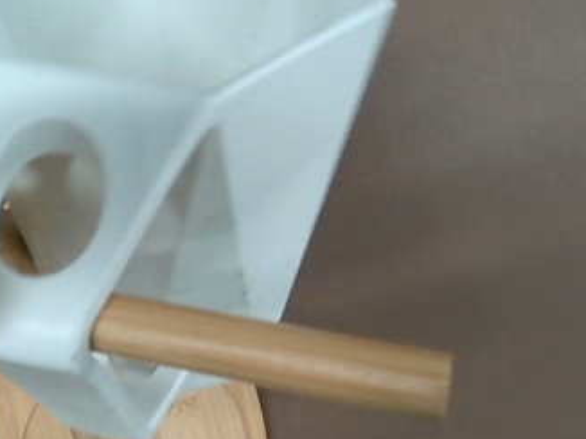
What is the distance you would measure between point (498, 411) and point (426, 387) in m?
0.33

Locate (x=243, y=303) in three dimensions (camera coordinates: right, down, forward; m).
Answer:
(-0.012, 0.020, 0.163)

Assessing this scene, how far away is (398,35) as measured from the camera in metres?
0.39

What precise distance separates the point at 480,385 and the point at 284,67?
31.6cm

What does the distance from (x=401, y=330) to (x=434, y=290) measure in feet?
0.10

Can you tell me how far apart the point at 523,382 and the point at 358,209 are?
5.56 inches

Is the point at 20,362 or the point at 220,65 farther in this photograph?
the point at 220,65

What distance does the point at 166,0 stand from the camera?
17.7cm

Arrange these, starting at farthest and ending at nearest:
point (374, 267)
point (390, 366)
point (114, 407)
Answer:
1. point (374, 267)
2. point (114, 407)
3. point (390, 366)

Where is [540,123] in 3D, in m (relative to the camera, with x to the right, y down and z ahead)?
(0.141, -0.054, 0.403)

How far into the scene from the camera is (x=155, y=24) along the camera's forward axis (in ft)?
0.58

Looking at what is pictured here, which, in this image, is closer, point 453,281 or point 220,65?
point 220,65

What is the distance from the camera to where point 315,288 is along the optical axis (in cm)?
38.3

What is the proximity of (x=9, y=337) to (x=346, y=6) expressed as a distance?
101 millimetres

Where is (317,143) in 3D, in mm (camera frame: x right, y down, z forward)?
(5, -16, 153)

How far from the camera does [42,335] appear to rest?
10.4cm

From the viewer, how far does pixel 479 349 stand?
15.70 inches

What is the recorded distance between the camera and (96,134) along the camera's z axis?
4.48 inches

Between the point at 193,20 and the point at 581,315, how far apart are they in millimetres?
320

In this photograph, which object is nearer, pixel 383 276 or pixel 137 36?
pixel 137 36

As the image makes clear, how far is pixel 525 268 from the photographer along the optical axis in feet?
1.32

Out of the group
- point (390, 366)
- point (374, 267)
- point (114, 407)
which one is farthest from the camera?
point (374, 267)

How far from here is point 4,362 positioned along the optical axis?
0.350 feet
